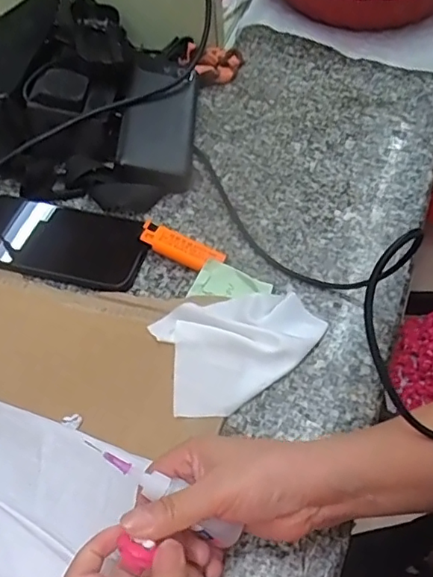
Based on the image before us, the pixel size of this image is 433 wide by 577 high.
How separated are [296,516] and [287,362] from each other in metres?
0.139

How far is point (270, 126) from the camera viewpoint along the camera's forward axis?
2.034ft

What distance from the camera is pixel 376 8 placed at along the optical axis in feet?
2.253

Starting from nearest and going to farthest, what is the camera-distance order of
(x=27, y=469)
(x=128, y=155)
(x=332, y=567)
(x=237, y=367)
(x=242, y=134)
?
(x=332, y=567) < (x=27, y=469) < (x=237, y=367) < (x=128, y=155) < (x=242, y=134)

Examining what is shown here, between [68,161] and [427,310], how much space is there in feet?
3.233

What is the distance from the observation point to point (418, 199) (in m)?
0.538

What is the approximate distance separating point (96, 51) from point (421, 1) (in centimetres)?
39.0

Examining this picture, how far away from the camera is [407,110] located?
24.46 inches

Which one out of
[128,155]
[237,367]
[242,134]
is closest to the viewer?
[237,367]

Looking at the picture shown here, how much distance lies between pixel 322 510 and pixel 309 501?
0.013m

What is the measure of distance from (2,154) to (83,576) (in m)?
0.433

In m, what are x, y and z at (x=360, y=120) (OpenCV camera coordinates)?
(0.158, -0.180, 0.618)

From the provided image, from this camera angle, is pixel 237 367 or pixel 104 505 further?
pixel 237 367

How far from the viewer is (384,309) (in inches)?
18.23

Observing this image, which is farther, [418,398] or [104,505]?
[418,398]

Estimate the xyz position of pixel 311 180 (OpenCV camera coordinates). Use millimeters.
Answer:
(96, -106, 564)

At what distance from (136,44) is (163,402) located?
1.615ft

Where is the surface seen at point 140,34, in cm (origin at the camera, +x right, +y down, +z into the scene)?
(-9.0, -30.3, 70.5)

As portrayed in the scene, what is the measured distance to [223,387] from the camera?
41.9cm

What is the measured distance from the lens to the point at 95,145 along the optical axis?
0.574 metres

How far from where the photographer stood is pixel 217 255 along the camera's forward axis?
0.490 m

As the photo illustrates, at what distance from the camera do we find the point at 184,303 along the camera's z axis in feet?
1.519

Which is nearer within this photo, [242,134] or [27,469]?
[27,469]
